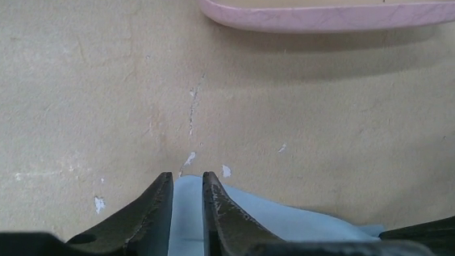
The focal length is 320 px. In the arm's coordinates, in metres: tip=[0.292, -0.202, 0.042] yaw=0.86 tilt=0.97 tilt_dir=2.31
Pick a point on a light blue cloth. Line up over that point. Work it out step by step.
Light blue cloth: pixel (291, 224)
Spot straight below the gripper: (181, 177)
Error right in the image ≈ 0.063 m
Error up in the image ≈ -0.027 m
Image right, in the arm's axes = (cos(yaw), sin(yaw)) = (cos(0.86), sin(0.86)) = (0.652, 0.758)
Image up, in the arm's axes = (-sin(yaw), cos(yaw)) = (-0.758, 0.652)
Move = error right × image right + error up × image up = 0.063 × (0.652, 0.758) + (-0.027) × (-0.758, 0.652) = (0.062, 0.030) m
New position = tip + move = (0.292, -0.202) + (0.062, 0.030) = (0.354, -0.172) m
Distance to move = √(0.062² + 0.030²) = 0.069 m
Lined up already (within 0.02 m)? 0.069 ≥ 0.02, so no
